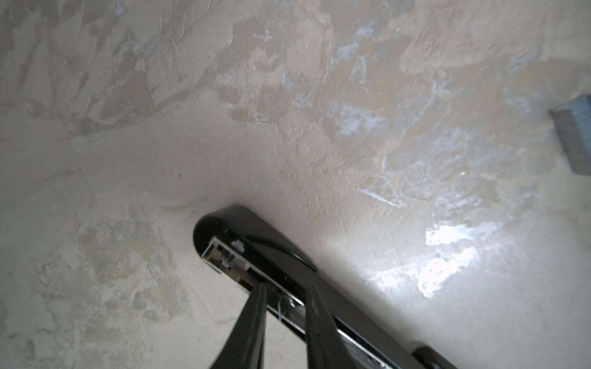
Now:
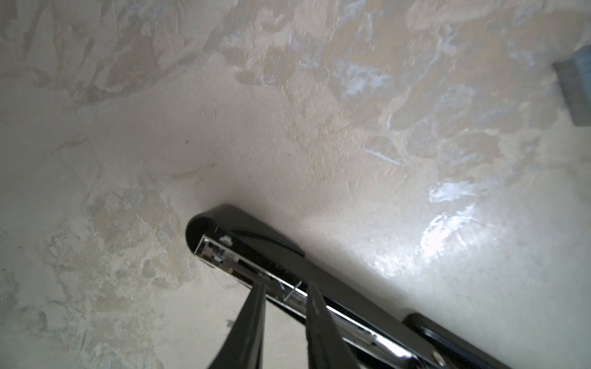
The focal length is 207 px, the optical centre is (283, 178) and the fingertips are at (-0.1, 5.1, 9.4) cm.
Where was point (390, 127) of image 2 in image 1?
[385, 168]
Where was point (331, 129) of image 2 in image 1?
[324, 168]
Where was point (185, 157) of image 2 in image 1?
[177, 190]
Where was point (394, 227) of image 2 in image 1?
[390, 268]
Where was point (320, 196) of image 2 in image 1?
[314, 234]
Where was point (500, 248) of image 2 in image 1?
[500, 294]
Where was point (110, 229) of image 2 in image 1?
[101, 259]
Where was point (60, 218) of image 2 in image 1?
[51, 246]
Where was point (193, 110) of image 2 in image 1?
[186, 144]
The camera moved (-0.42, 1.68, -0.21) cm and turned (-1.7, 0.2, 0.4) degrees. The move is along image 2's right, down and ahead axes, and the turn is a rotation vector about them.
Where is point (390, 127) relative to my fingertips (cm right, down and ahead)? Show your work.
In image 1: (385, 168)
Lens distortion: small
Corrected for the turn = (385, 168) rotated by (1.7, -0.2, -0.4) degrees = (384, 161)
Shift in y = 161 - 127 = 34 px
Pixels from centre = 161 - 178 = -17 px
Depth = (focal length × move down - pixels from centre × move ahead) / shift = (207 × 1.68 - (-17) × (-0.21)) / 34 = (347.76 - 3.57) / 34 = 344.19 / 34 = 10.1 cm
Right of the camera = (x - centre x) × depth / focal length = (390 - 283) × 10.1 / 207 = 5.2 cm
Down from the camera = (y - centre y) × depth / focal length = (127 - 178) × 10.1 / 207 = -2.5 cm
From the fingertips = (right, down, depth) - fingertips = (5.2, -2.5, 10.1) - (-0.1, 5.1, 9.4) = (5.3, -7.6, 0.7) cm
Between the fingers? no
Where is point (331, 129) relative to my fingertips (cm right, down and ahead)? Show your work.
In image 1: (324, 168)
Lens distortion: small
Corrected for the turn = (324, 168) rotated by (1.7, -0.2, -0.4) degrees = (323, 162)
Shift in y = 162 - 129 = 33 px
Pixels from centre = 162 - 178 = -16 px
Depth = (focal length × move down - pixels from centre × move ahead) / shift = (207 × 1.68 - (-16) × (-0.21)) / 33 = (347.76 - 3.36) / 33 = 344.4 / 33 = 10.4 cm
Right of the camera ≈ 2.4 cm
Down from the camera ≈ -2.3 cm
From the fingertips = (right, down, depth) - fingertips = (2.4, -2.3, 10.4) - (-0.1, 5.1, 9.4) = (2.5, -7.4, 1.0) cm
Between the fingers? no
